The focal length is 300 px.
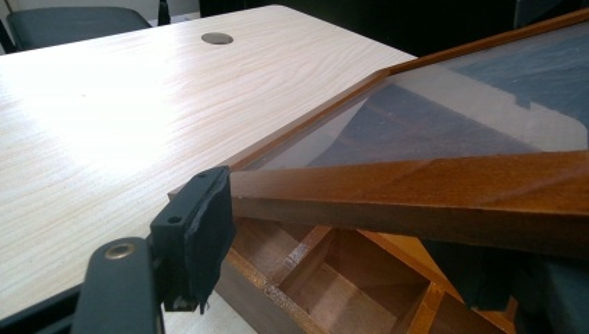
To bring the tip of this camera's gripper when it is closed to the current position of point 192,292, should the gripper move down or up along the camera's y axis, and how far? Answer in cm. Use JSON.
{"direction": "down", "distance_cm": 2.2}

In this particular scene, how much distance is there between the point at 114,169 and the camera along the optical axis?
0.815 feet

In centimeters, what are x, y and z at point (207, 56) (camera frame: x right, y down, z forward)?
(-12.3, -15.7, 42.5)

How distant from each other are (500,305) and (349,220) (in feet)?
0.13

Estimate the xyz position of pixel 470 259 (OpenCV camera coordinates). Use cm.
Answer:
(4.1, 2.2, 7.0)

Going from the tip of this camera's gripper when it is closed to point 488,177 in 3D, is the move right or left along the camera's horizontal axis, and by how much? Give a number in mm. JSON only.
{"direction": "right", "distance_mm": 33}

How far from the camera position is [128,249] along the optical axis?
0.213ft

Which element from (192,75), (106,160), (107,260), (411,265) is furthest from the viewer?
(192,75)

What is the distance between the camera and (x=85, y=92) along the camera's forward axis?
321mm

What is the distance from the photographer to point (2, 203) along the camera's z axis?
21.1 centimetres

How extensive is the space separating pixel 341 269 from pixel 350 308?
2.4cm

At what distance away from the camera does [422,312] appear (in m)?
0.14

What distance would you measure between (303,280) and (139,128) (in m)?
0.21

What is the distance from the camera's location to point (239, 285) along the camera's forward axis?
0.15 meters

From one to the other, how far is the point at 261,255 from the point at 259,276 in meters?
0.07

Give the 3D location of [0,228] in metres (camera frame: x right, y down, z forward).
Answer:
(-0.193, 0.040, 0.197)

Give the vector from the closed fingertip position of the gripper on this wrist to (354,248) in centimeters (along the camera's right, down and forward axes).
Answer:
(2.7, 4.1, 6.8)

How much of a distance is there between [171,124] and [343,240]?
212 mm

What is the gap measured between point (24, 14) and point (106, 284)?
1.32 m

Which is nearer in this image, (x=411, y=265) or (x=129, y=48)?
(x=411, y=265)

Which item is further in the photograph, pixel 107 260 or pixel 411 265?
pixel 411 265

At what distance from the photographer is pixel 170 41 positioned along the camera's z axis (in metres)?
0.44

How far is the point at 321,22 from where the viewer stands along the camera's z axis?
60.4 centimetres

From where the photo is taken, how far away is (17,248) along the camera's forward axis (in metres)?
0.19

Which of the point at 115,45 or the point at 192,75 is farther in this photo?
the point at 115,45

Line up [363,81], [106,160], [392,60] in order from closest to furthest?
[106,160], [363,81], [392,60]

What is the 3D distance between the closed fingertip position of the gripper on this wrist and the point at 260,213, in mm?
27
